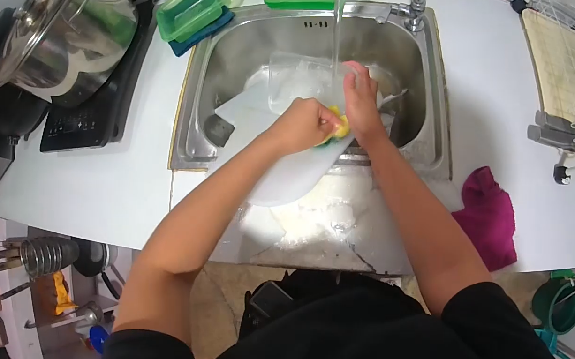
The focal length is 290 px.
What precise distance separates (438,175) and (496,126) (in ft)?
0.466

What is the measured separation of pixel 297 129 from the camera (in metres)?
0.377

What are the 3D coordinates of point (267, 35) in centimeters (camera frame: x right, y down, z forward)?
(-5.1, -31.5, 57.3)

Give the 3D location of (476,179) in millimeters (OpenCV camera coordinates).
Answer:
(286, -5, 371)

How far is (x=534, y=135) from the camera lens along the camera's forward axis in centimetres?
33.5

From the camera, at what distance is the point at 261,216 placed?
1.413ft

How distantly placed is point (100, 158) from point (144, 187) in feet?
0.555

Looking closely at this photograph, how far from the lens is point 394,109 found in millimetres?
591

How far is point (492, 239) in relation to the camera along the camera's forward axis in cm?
34.2

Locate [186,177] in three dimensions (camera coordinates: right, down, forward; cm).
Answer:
(-17.4, -0.6, 47.4)

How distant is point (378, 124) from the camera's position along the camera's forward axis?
0.397 meters

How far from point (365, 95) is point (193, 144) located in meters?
0.301

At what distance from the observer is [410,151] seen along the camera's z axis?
41.8cm

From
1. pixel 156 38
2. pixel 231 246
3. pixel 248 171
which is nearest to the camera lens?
pixel 248 171

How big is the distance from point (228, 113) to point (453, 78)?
41.9 cm

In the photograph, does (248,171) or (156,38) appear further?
(156,38)

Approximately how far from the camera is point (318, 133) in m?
0.395

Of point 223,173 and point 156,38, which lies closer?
point 223,173

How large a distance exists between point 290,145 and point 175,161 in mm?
229

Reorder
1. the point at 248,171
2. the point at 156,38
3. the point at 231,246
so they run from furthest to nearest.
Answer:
the point at 156,38 → the point at 231,246 → the point at 248,171

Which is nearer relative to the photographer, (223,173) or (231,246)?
(223,173)

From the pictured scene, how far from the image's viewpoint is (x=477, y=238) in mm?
351

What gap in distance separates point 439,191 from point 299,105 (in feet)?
0.795
